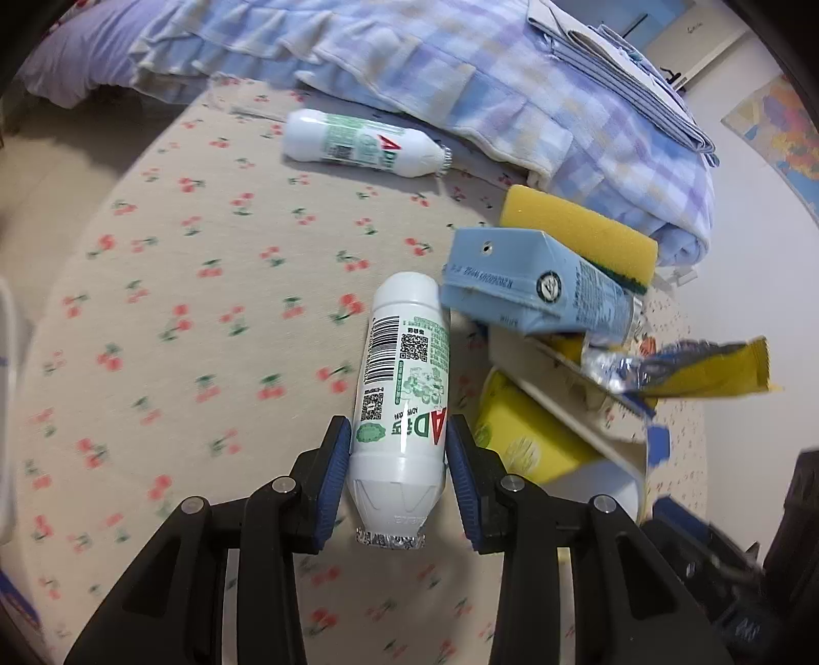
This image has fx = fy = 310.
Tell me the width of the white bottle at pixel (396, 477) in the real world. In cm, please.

Around 3.7 cm.

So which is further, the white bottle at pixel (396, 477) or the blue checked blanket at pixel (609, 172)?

The blue checked blanket.

